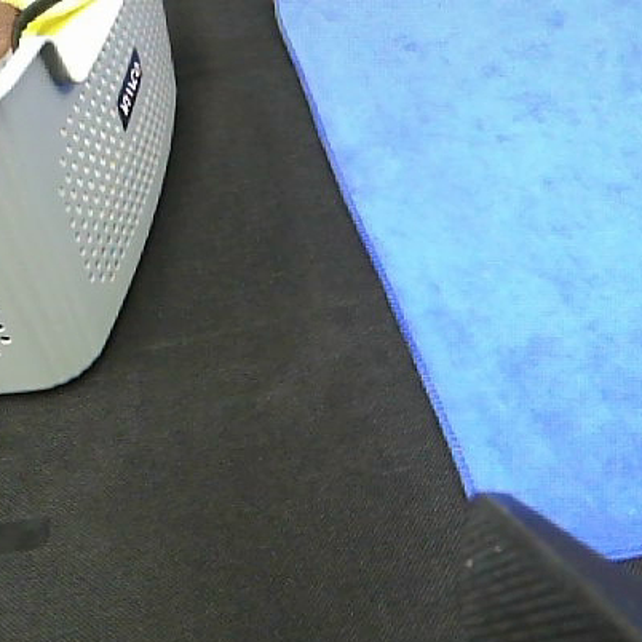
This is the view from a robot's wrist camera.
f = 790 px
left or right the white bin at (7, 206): left
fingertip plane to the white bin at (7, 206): 25.4 centimetres
